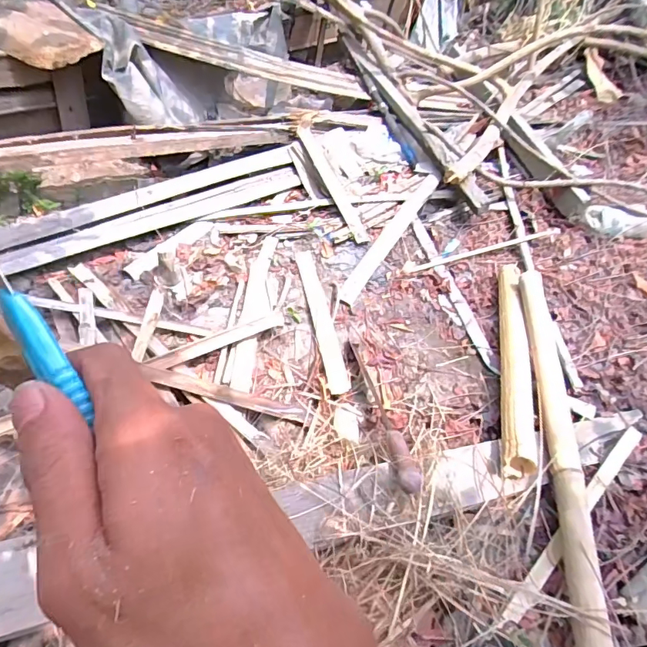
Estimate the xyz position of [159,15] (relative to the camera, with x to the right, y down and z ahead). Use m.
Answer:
(-0.531, -0.996, 1.468)

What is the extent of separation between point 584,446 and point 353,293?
0.585m

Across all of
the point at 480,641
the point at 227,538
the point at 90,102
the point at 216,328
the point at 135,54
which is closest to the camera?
the point at 227,538

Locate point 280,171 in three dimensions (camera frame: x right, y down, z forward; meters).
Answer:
(-0.133, -0.472, 1.410)

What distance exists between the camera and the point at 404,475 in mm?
680

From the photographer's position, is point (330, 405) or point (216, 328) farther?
point (216, 328)

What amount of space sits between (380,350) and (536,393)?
32.9 centimetres

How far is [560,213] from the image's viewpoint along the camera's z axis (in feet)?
4.746

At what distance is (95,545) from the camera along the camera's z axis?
0.117 metres

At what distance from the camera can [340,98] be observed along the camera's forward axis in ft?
5.944

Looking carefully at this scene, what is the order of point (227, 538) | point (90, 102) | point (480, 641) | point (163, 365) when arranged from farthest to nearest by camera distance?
point (90, 102) → point (163, 365) → point (480, 641) → point (227, 538)

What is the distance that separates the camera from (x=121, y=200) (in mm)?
1231

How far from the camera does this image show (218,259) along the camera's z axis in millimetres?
1180

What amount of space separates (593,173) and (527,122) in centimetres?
32.7

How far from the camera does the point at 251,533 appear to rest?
0.134 meters

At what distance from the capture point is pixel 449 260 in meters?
1.253

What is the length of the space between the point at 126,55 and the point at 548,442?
1425mm

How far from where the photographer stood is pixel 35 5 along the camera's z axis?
48.71 inches

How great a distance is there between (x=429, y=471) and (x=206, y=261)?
0.756 metres

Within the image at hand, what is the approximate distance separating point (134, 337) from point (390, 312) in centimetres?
57.7

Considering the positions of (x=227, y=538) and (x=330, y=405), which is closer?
(x=227, y=538)

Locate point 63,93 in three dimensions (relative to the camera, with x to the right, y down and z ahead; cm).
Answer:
(-76.6, -67.7, 133.9)

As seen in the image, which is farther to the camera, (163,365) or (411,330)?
(411,330)
